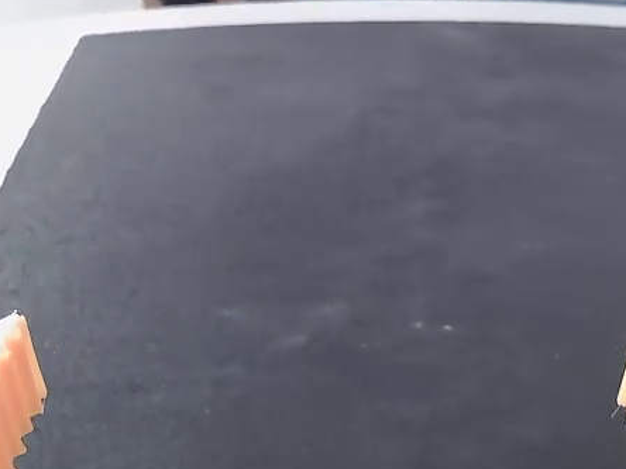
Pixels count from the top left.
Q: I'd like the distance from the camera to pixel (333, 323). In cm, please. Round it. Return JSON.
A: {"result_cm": 43}
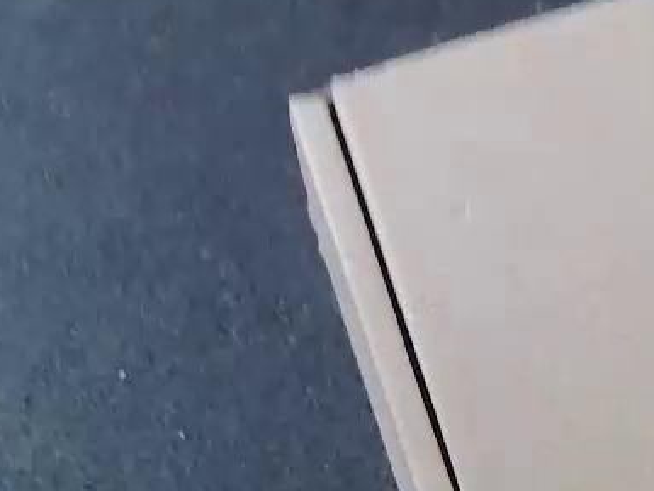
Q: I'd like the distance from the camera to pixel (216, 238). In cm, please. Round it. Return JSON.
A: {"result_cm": 25}
